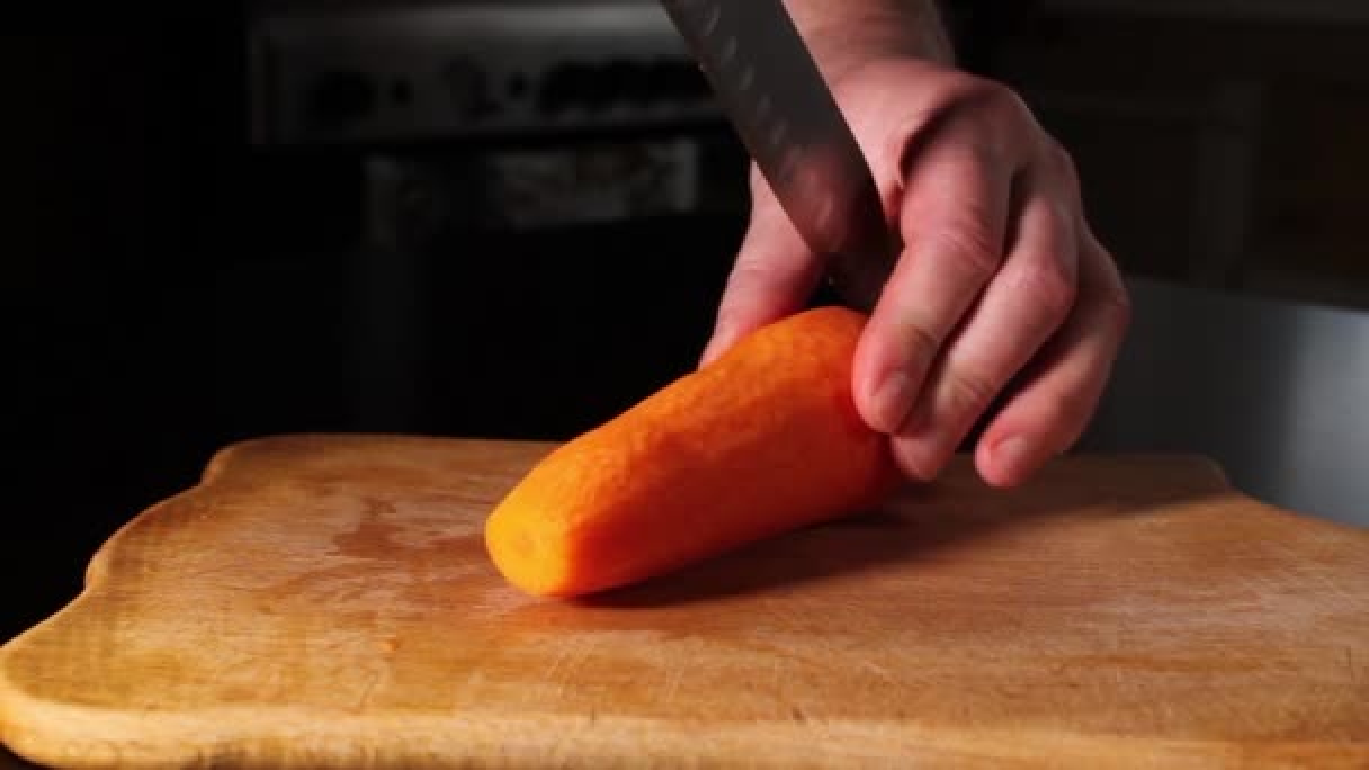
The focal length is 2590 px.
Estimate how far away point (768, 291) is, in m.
0.787
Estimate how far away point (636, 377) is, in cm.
85.9
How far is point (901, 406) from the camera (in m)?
0.709
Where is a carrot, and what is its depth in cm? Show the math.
Location: (701, 464)
Endpoints: (498, 563), (849, 392)
Size in the image = sqrt((849 - 498)^2 + (563 - 392)^2) = 390 px
Physical size: about 10.5 cm
Depth = focal length * physical size / size in the image = 2590 * 10.5 / 390 = 69.7 cm
